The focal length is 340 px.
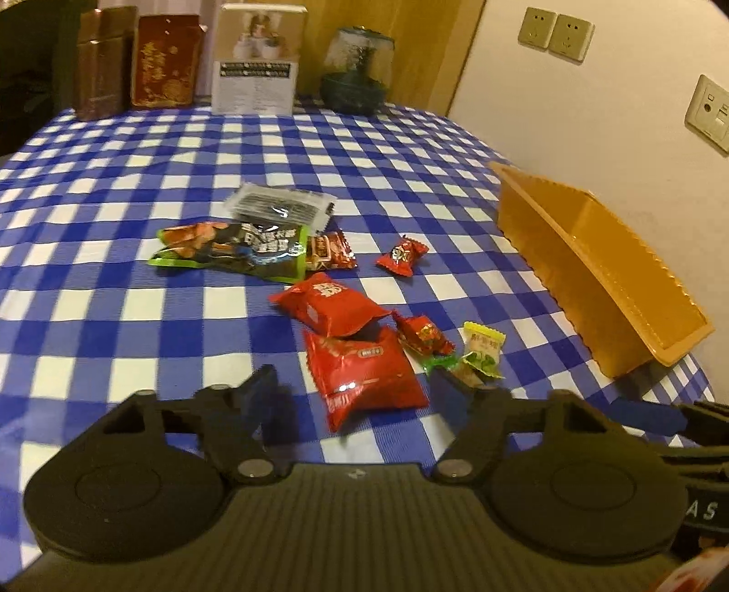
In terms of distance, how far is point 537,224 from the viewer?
0.281 meters

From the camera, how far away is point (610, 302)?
7.97 inches

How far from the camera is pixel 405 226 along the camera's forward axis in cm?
31.4

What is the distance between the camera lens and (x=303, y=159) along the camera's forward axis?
38.0 cm

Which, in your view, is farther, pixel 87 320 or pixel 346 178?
pixel 346 178

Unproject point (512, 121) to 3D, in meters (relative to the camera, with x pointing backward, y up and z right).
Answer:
(-0.565, 0.329, 0.311)

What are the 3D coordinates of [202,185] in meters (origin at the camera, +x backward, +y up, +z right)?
(-0.300, 0.101, -0.150)

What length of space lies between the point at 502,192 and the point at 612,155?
26.7 cm

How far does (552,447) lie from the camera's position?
0.196 feet

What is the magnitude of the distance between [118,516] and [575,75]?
0.688 m

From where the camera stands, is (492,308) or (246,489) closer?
(246,489)

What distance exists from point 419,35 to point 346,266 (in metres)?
0.631

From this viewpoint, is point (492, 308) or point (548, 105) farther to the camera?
point (548, 105)

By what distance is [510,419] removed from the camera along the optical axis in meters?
0.080

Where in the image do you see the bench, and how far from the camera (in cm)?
(137,191), 27.0 cm

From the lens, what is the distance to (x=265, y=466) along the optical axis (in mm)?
61

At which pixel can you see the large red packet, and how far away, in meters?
(365,371), 0.153 meters

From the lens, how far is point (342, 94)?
52.6 centimetres

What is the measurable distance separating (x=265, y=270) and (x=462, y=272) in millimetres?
162
